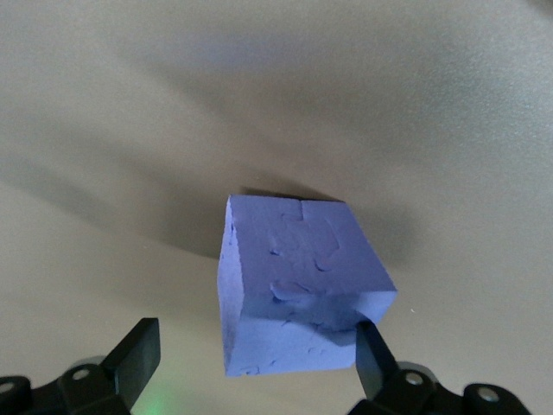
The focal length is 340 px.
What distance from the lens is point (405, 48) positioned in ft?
0.44

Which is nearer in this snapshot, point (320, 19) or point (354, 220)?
point (320, 19)

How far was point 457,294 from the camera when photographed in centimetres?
21.0

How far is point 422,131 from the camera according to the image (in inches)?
5.97

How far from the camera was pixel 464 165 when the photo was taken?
0.525 feet

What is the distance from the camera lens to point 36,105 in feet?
0.51

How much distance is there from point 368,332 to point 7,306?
0.26 meters

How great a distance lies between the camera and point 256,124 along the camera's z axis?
0.15m

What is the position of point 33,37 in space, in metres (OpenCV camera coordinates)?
(-0.102, -0.072, 0.138)

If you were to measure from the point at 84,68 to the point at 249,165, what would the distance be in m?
0.08

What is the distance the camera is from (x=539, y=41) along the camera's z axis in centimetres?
12.9

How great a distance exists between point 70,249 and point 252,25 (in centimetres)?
17.2

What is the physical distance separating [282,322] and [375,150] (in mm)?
89

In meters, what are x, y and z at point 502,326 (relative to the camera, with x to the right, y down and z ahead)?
(0.151, 0.078, 0.225)

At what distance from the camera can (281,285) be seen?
0.411ft

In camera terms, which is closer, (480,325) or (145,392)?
(480,325)

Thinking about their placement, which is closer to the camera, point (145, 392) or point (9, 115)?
point (9, 115)
